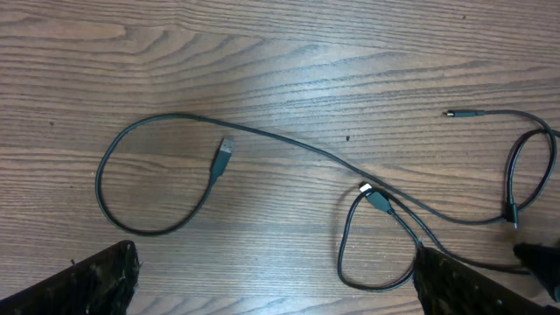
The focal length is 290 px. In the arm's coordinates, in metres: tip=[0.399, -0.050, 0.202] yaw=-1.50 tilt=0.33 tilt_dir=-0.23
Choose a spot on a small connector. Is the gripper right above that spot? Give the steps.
Small connector: pixel (459, 113)
Where the gripper would land: (260, 161)
Error right in the image ≈ 0.219 m
Error up in the image ≈ 0.054 m
Image right, in the arm's axes = (cos(yaw), sin(yaw)) = (cos(-1.50), sin(-1.50)) = (0.071, -0.997)
Image up, in the arm's axes = (-sin(yaw), cos(yaw)) = (0.997, 0.071)
Move = error right × image right + error up × image up = 0.219 × (0.071, -0.997) + 0.054 × (0.997, 0.071) = (0.069, -0.215) m
New position = tip + move = (0.399, -0.050) + (0.069, -0.215) = (0.468, -0.265) m
Length of the move = √(0.069² + (-0.215)²) = 0.226 m
Lined up (within 0.02 m)? 0.226 ≥ 0.02, so no
